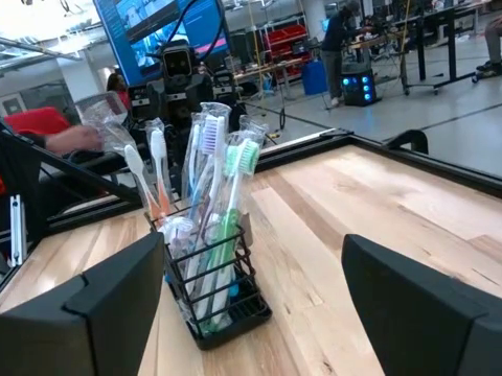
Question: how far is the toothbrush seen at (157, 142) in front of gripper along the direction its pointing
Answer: About 29 cm.

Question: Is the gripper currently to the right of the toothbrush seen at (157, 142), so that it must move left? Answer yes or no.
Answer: yes

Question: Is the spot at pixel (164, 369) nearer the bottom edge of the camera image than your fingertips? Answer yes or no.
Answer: Yes.

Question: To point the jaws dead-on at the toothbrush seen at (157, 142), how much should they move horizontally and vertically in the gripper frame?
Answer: Left by 9 cm; down by 3 cm.

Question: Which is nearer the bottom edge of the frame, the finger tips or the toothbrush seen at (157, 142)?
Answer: The finger tips.

